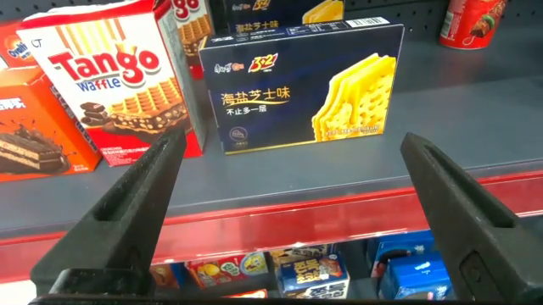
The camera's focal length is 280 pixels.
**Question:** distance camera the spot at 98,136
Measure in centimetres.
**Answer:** 22 cm.

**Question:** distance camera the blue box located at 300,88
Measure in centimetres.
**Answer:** 22 cm.

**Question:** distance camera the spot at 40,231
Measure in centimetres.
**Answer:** 21 cm.

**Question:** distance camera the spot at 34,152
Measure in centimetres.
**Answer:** 24 cm.

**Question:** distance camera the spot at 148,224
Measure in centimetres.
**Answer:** 9 cm.

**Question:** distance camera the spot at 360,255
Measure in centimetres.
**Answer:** 57 cm.

